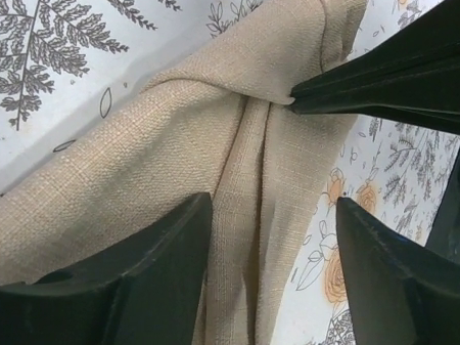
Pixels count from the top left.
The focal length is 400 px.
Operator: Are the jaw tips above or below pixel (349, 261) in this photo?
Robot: above
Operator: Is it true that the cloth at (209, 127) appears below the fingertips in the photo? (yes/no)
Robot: no
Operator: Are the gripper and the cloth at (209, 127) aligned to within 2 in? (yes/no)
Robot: yes
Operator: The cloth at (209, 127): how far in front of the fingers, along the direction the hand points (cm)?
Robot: 2.0
